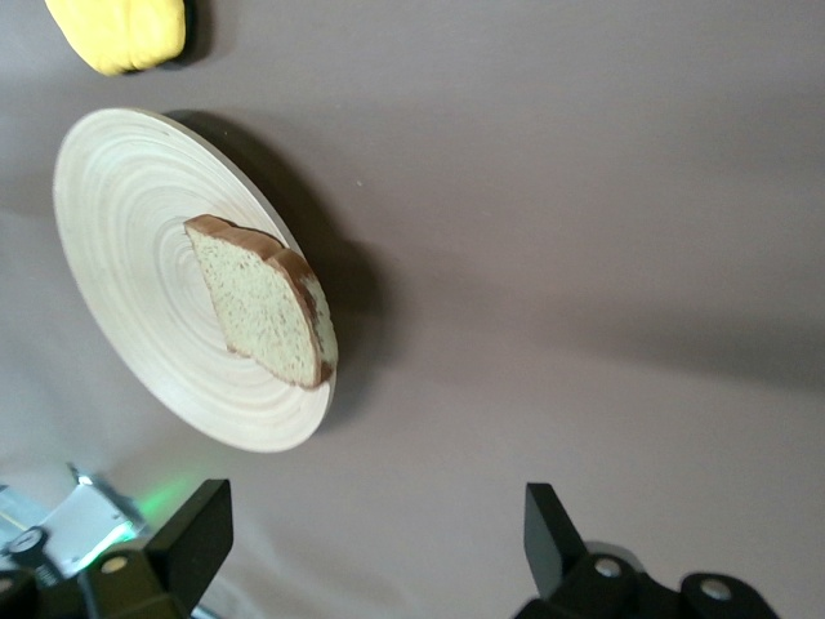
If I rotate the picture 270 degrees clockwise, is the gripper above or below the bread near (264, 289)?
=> above
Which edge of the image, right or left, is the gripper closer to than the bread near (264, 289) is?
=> right
